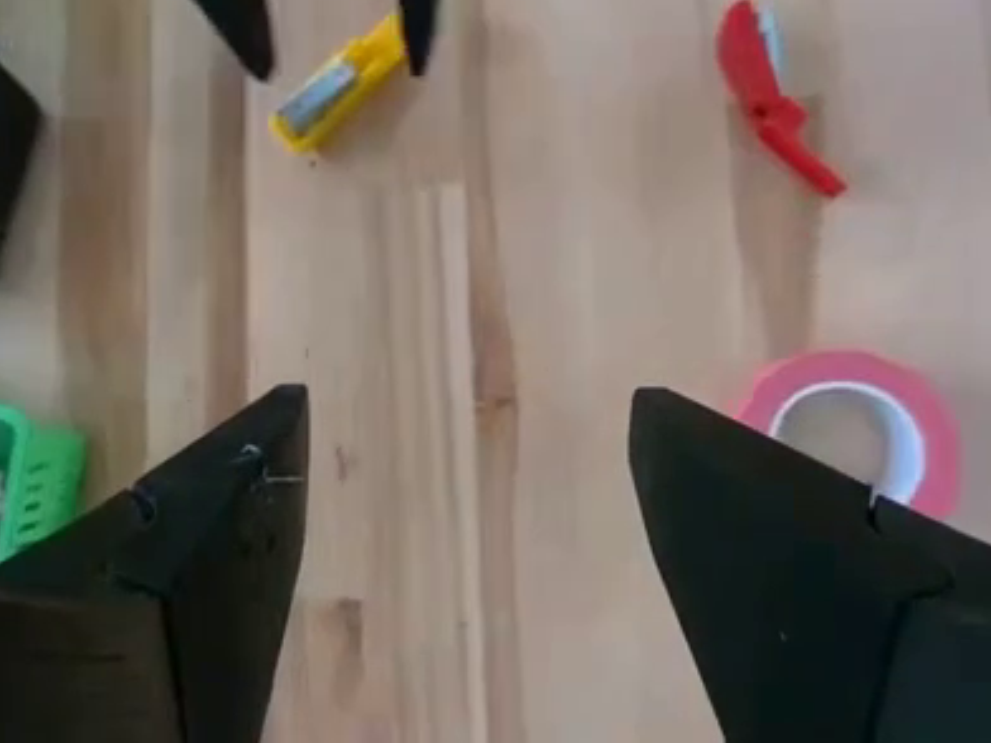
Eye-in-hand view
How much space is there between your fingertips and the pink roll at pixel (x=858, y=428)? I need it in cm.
Approx. 21.3 cm.
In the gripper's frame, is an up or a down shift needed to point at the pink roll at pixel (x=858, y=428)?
Down.
